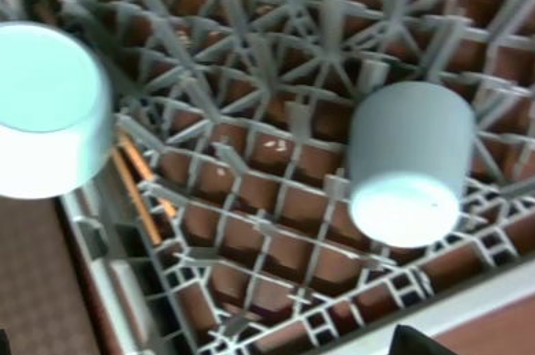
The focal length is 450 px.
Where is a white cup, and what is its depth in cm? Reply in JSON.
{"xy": [23, 94], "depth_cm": 26.2}
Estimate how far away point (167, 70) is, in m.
0.391
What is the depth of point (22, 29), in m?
0.280
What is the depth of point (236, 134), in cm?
37.2
